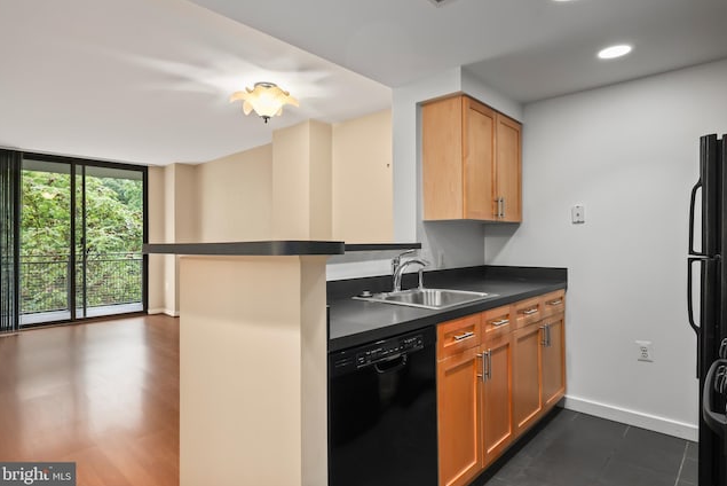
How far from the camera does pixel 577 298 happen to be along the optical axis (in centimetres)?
297

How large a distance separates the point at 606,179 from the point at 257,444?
8.91 feet

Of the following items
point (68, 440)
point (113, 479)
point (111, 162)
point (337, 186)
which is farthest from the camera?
point (111, 162)

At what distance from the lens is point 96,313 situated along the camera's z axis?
6372 millimetres

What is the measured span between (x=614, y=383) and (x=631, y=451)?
1.72ft

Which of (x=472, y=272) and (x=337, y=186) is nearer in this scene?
(x=472, y=272)

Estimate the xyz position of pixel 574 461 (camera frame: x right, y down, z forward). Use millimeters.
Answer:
(1134, 1174, 2246)

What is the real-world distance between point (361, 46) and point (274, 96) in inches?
50.8

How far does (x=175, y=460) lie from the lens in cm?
230

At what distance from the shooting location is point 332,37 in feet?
7.20

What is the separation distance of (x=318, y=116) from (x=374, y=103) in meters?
0.69

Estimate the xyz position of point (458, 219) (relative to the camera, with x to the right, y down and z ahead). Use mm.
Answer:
(594, -147, 2610)

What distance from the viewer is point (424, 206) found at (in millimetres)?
2778

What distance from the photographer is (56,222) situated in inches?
235

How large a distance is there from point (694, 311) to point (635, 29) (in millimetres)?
1685

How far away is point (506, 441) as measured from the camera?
7.11 ft

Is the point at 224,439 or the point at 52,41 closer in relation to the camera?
the point at 224,439

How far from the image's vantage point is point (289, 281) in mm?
1178

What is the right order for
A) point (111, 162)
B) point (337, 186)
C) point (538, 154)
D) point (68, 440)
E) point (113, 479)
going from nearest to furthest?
point (113, 479), point (68, 440), point (538, 154), point (337, 186), point (111, 162)

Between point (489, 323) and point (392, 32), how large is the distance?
1558 millimetres

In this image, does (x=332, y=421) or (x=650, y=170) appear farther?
(x=650, y=170)

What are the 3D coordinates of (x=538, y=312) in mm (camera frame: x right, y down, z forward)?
(1074, 425, 2559)

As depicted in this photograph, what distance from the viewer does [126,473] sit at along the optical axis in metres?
2.14
